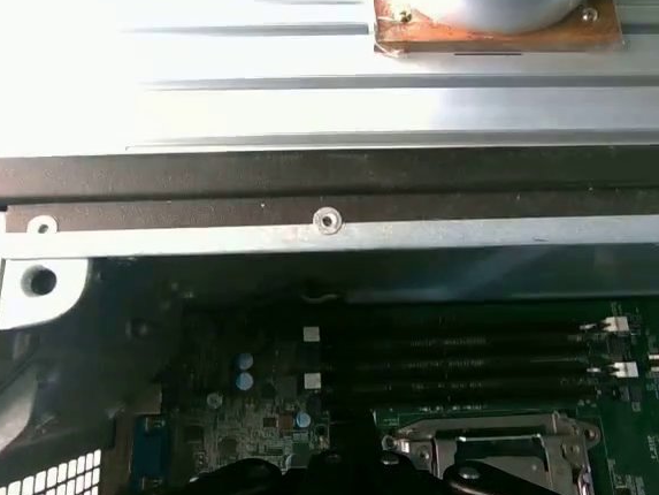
**Let me know the depth of the point at (470, 97). In cm, please. Reply in plain English.**
Around 28.3 centimeters.

**I need to know which is nearer the camera, the point at (507, 196) or the point at (223, 319). Reply in plain English.**
It's the point at (507, 196).

**What distance is the point at (204, 443) from the camera at, in cm? Reply in plain English.**
Its depth is about 20.7 centimeters.

**What's the camera depth reading for the point at (582, 439), in cm? Reply in plain English.**
It's 20.9 centimeters away.

**depth of the point at (215, 409)
In cm, please. Reply in plain English.**
Its depth is about 21.1 centimeters.

**Say whether the point at (174, 175) is located less than 20 centimeters from the camera that shot this. Answer yes or no.**
yes

